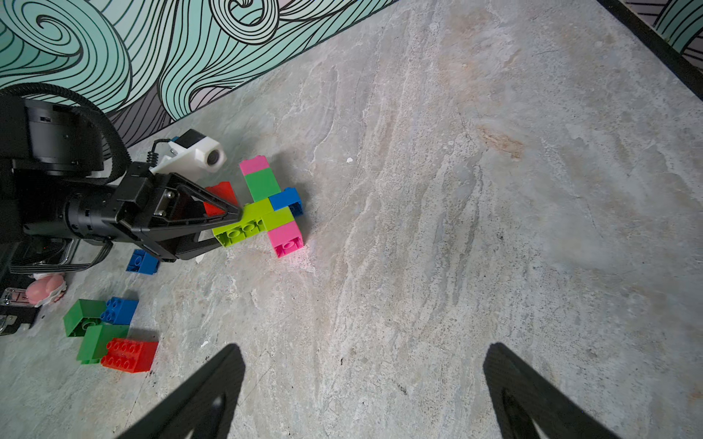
camera depth of the spot at <76, 221> (cm): 24.0
the spot at <164, 309> z-depth (cm): 33.3
camera range gap the spot at <212, 298> over the spot at <420, 214> (cm): 4.8
measured depth of the spot at <162, 332> (cm): 32.0
